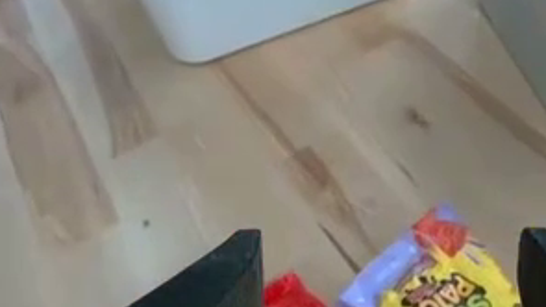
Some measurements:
(1) Camera-to-point at [267, 80] range? (in centimeters) A rough figure will do.
Solution: 39
(2) What is the depth value of the point at [111, 226]? (in centimeters) A rough figure will do.
Solution: 34
(3) Work out how far the point at [289, 132] is from the point at [111, 226]. (in centimeters) A rough figure will do.
Solution: 11
(4) Let me know the depth of the point at [289, 132]. (in centimeters) A rough figure will do.
Solution: 36
